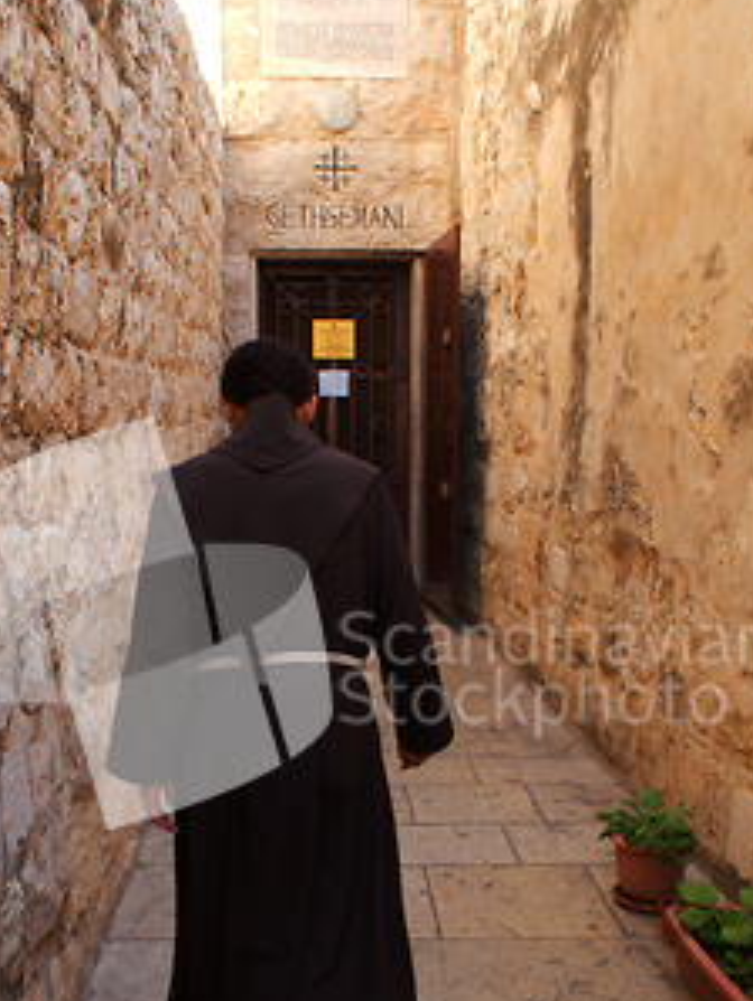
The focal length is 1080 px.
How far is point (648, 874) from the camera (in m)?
3.064
